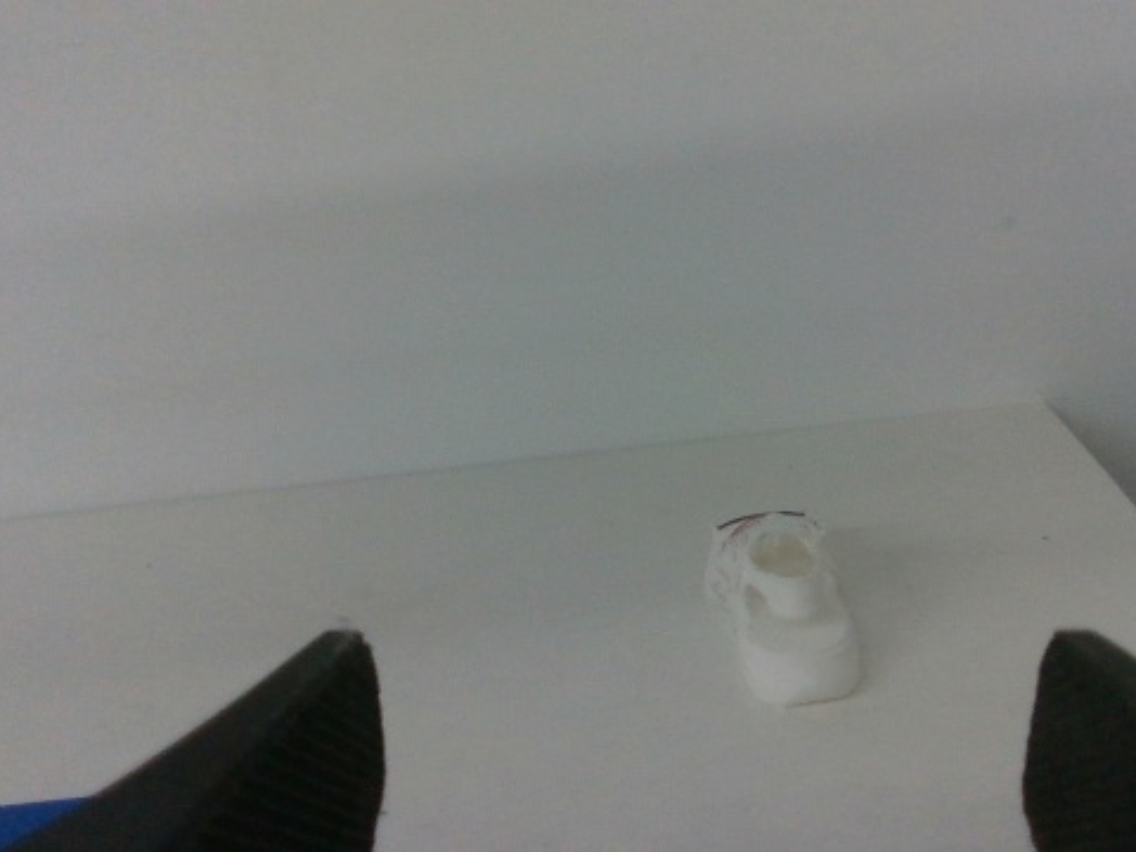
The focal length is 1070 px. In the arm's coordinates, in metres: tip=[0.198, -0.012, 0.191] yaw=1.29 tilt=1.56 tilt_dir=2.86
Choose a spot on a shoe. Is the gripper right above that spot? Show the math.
Shoe: at (784, 618)
Going straight down, the gripper lands: below the image
Gap right in the image ≈ 0.028 m
Gap up in the image ≈ 0.266 m
Image right, in the arm's axes = (cos(yaw), sin(yaw)) = (cos(1.29), sin(1.29)) = (0.277, 0.961)
Image up, in the arm's axes = (-sin(yaw), cos(yaw)) = (-0.961, 0.277)
Move = gap right * image right + gap up * image up = 0.028 * (0.277, 0.961) + 0.266 * (-0.961, 0.277) = (-0.248, 0.101) m
Target = tip + move = (0.198, -0.012) + (-0.248, 0.101) = (-0.050, 0.089) m
Distance to move = sqrt((-0.248)^2 + 0.101^2) = 0.268 m
Lined up (within 0.02 m)? 0.268 >= 0.02, so no
